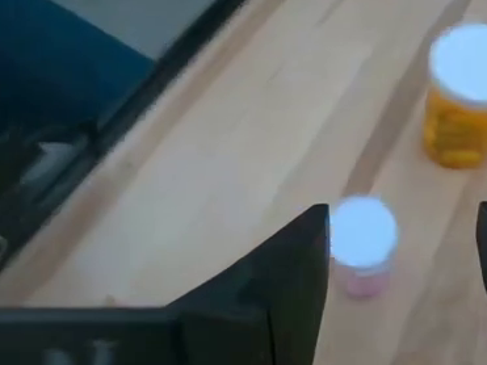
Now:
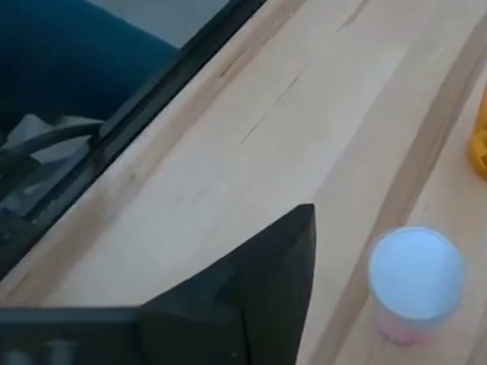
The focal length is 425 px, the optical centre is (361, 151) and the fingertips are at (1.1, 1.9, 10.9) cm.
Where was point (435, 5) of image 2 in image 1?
[397, 7]
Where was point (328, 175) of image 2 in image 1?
[300, 159]
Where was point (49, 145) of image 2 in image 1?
[51, 136]
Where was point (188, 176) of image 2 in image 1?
[178, 164]
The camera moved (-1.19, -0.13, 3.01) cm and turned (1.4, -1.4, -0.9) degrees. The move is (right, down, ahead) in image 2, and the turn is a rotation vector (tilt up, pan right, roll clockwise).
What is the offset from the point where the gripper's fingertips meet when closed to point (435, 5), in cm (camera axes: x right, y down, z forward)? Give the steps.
In image 1: (397, 7)
Lens distortion: small
Corrected for the turn = (397, 7) rotated by (-1.4, 1.4, 0.9) degrees = (409, 19)
Parallax in x = 409 - 435 = -26 px
Pixels from centre = 409 - 361 = 48 px
Depth = (focal length × move right - pixels from centre × move ahead) / parallax = (425 × (-1.19) - 48 × 3.01) / (-26) = (-505.75 - 144.48) / (-26) = -650.23 / (-26) = 25.0 cm
Right of the camera = (x - centre x) × depth / focal length = (435 - 361) × 25.0 / 425 = 4.4 cm
Down from the camera = (y - centre y) × depth / focal length = (5 - 151) × 25.0 / 425 = -8.6 cm
Offset = (right, down, depth) - fingertips = (4.4, -8.6, 25.0) - (1.1, 1.9, 10.9) = (3.3, -10.5, 14.1) cm
Between the fingers? no
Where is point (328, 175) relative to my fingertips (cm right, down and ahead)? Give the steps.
In image 1: (300, 159)
Lens distortion: small
Corrected for the turn = (300, 159) rotated by (-1.4, 1.4, 0.9) degrees = (310, 168)
Parallax in x = 310 - 328 = -18 px
Pixels from centre = 310 - 361 = -51 px
Depth = (focal length × move right - pixels from centre × move ahead) / parallax = (425 × (-1.19) - (-51) × 3.01) / (-18) = (-505.75 - (-153.51)) / (-18) = -352.24 / (-18) = 19.6 cm
Right of the camera = (x - centre x) × depth / focal length = (328 - 361) × 19.6 / 425 = -1.5 cm
Down from the camera = (y - centre y) × depth / focal length = (175 - 151) × 19.6 / 425 = 1.1 cm
Offset = (right, down, depth) - fingertips = (-1.5, 1.1, 19.6) - (1.1, 1.9, 10.9) = (-2.6, -0.8, 8.7) cm
Between the fingers? no
